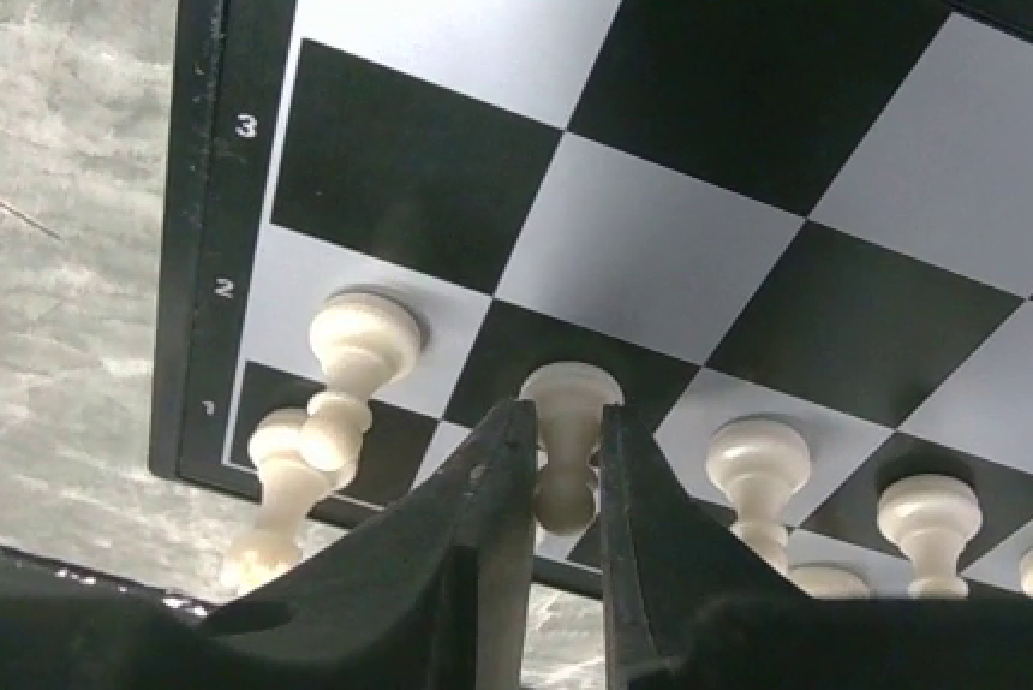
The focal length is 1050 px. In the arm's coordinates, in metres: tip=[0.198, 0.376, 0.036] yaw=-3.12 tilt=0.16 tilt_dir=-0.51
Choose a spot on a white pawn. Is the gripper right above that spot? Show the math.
White pawn: at (568, 395)
Spot straight below the gripper: (564, 417)
Gap right in the picture ≈ 0.000 m
Gap up in the picture ≈ 0.001 m
Picture right, in the arm's axes = (cos(yaw), sin(yaw)) = (cos(-3.12), sin(-3.12)) = (-1.000, -0.022)
Picture up, in the arm's axes = (-sin(yaw), cos(yaw)) = (0.022, -1.000)
Move = gap right · picture right + gap up · picture up = 0.000 · (-1.000, -0.022) + 0.001 · (0.022, -1.000) = (0.000, -0.001) m
New position = tip + move = (0.198, 0.376) + (0.000, -0.001) = (0.198, 0.375) m
Distance to move = √(0.000² + (-0.001)²) = 0.001 m
Lined up (within 0.02 m)? 0.001 < 0.02, so yes
